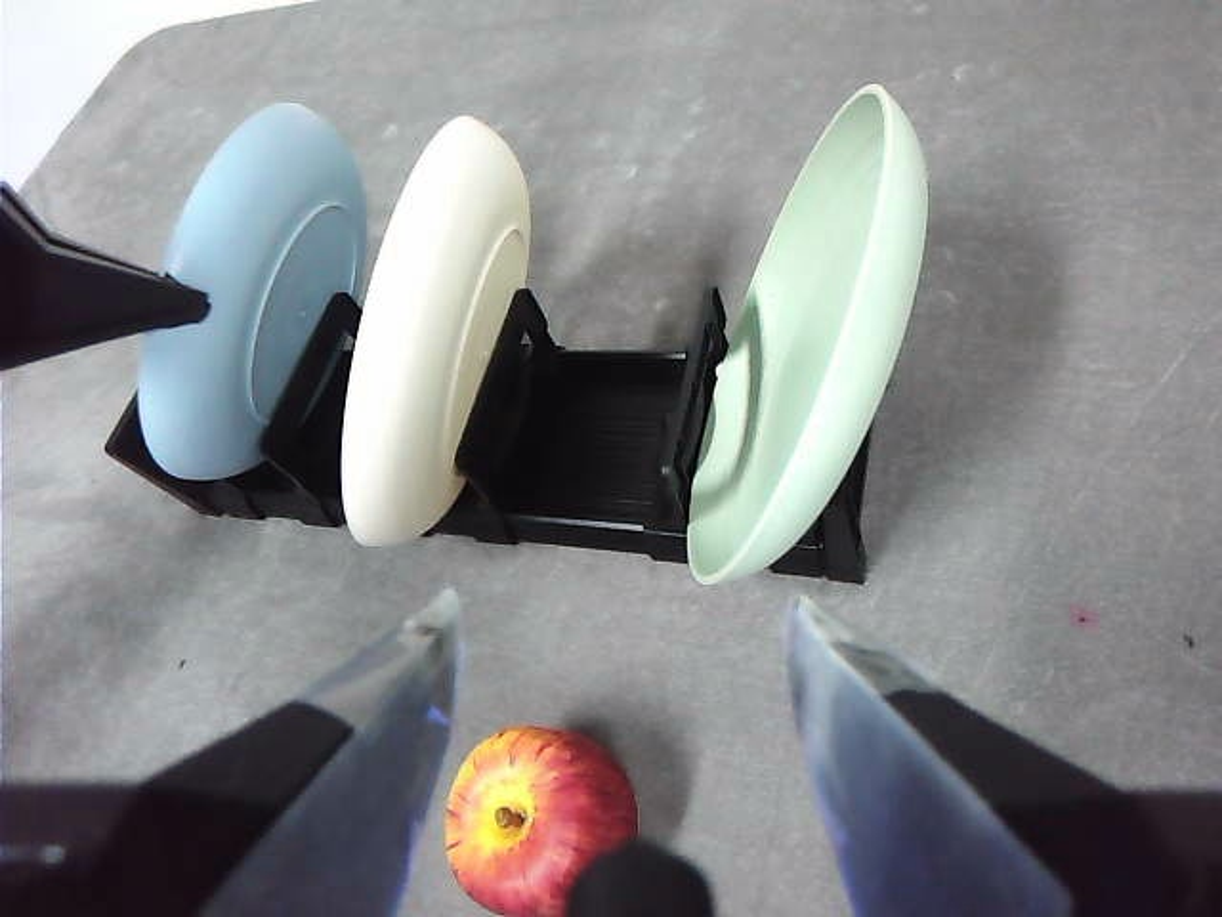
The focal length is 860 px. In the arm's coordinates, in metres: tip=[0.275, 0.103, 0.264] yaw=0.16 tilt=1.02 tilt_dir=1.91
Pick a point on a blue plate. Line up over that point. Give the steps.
Blue plate: pixel (258, 287)
Where the gripper would land: (802, 895)
Error right in the image ≈ -0.202 m
Error up in the image ≈ 0.232 m
Image right, in the arm's axes = (cos(yaw), sin(yaw)) = (cos(0.16), sin(0.16)) = (0.987, 0.159)
Image up, in the arm's axes = (-sin(yaw), cos(yaw)) = (-0.159, 0.987)
Move = error right × image right + error up × image up = -0.202 × (0.987, 0.159) + 0.232 × (-0.159, 0.987) = (-0.236, 0.197) m
New position = tip + move = (0.275, 0.103) + (-0.236, 0.197) = (0.039, 0.300) m
Length of the move = √((-0.236)² + 0.197²) = 0.307 m
Lined up before moving (within 0.02 m)? 0.307 ≥ 0.02, so no
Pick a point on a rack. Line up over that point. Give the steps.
Rack: pixel (594, 449)
Where the gripper would land: (802, 895)
Error right in the image ≈ -0.085 m
Error up in the image ≈ 0.215 m
Image right, in the arm's axes = (cos(yaw), sin(yaw)) = (cos(0.16), sin(0.16)) = (0.987, 0.159)
Image up, in the arm's axes = (-sin(yaw), cos(yaw)) = (-0.159, 0.987)
Move = error right × image right + error up × image up = -0.085 × (0.987, 0.159) + 0.215 × (-0.159, 0.987) = (-0.118, 0.199) m
New position = tip + move = (0.275, 0.103) + (-0.118, 0.199) = (0.157, 0.302) m
Length of the move = √((-0.118)² + 0.199²) = 0.231 m
Lined up before moving (within 0.02 m)? 0.231 ≥ 0.02, so no
